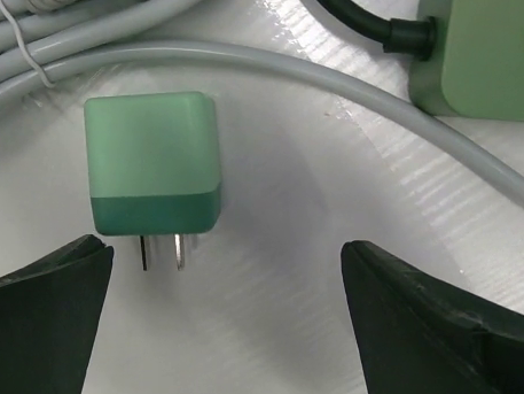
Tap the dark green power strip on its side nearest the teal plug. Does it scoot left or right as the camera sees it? right
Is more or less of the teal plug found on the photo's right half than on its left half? less
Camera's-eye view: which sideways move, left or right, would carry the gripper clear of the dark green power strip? left
